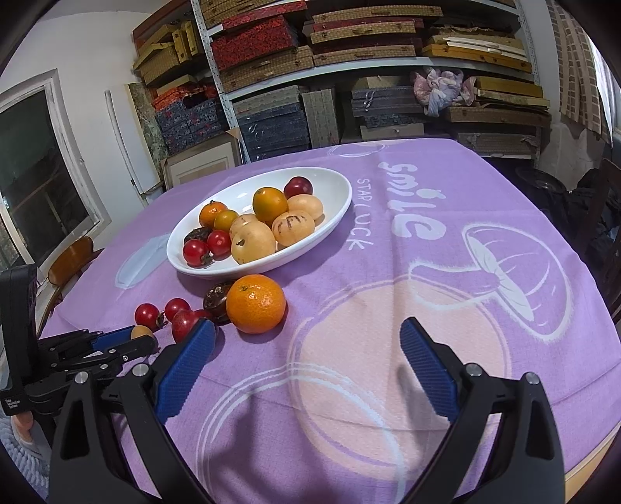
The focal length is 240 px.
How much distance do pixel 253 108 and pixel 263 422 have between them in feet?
4.68

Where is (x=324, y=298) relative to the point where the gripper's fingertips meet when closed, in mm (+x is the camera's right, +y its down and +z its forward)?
(14, 1, 71)

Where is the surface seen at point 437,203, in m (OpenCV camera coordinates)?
(0.173, -0.068, 0.274)

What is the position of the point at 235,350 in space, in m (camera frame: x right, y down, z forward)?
(-0.058, 0.078, 0.178)

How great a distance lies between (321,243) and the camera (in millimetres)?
261

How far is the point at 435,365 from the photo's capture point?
0.07m

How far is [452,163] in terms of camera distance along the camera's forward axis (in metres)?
0.37

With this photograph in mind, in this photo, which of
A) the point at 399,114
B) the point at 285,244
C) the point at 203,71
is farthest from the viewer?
the point at 203,71

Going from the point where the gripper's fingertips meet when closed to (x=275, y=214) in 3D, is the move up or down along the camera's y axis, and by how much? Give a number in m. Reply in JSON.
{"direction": "up", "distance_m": 0.081}

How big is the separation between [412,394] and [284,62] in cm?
135.5

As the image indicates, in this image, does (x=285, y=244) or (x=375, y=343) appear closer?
(x=375, y=343)

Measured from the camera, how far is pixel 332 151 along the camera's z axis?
55.8cm

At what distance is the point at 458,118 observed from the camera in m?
0.84

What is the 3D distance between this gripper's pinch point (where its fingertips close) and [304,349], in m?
0.04

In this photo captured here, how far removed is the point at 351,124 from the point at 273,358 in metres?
1.39

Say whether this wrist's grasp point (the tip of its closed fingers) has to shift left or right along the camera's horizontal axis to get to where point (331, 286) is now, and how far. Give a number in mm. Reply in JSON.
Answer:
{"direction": "right", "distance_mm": 21}

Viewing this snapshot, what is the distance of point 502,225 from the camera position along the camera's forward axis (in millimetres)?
211

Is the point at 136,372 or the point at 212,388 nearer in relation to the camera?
the point at 136,372

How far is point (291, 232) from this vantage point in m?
0.23

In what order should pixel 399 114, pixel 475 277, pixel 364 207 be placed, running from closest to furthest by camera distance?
pixel 475 277 → pixel 364 207 → pixel 399 114

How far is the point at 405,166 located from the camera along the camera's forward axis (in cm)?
38.7

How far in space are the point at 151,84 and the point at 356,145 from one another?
5.383ft

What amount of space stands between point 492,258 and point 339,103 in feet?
4.30

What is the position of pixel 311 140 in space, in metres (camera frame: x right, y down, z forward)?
(0.024, -0.650, 1.241)

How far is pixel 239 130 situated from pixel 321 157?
3.041 feet

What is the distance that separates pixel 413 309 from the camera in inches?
6.60
